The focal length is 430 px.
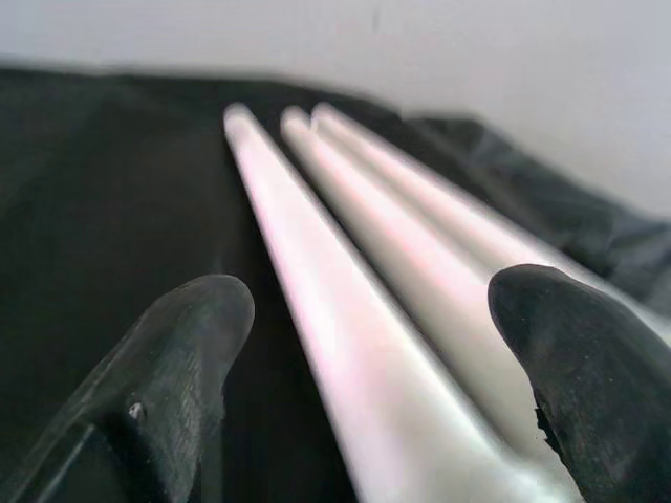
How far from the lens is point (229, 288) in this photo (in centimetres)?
9.0

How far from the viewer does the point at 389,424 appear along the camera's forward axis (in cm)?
12.2

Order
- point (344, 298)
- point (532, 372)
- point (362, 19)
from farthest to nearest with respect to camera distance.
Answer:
point (362, 19)
point (344, 298)
point (532, 372)

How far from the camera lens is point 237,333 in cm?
9.1

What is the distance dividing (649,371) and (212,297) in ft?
0.239

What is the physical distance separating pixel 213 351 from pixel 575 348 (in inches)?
2.49

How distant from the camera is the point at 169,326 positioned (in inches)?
2.73

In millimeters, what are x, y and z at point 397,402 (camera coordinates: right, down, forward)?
(18, 47, 126)

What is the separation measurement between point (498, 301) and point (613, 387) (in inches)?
1.42

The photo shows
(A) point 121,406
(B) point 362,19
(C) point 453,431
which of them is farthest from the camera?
(B) point 362,19

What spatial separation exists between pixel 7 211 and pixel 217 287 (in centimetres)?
23.2

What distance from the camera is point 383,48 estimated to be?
554mm

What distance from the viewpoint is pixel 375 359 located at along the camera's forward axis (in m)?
0.139

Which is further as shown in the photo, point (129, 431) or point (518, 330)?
point (518, 330)

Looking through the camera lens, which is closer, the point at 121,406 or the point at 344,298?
the point at 121,406

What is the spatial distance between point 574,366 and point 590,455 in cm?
1.4

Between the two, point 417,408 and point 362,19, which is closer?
point 417,408

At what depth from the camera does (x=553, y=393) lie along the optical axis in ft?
0.248

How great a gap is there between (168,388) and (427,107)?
1.973ft

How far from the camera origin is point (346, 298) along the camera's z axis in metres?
0.164

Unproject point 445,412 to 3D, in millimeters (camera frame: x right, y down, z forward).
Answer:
(32, 49, 123)

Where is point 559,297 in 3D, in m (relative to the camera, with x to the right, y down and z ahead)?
(0.042, 0.010, 0.080)

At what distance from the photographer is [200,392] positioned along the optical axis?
0.233ft
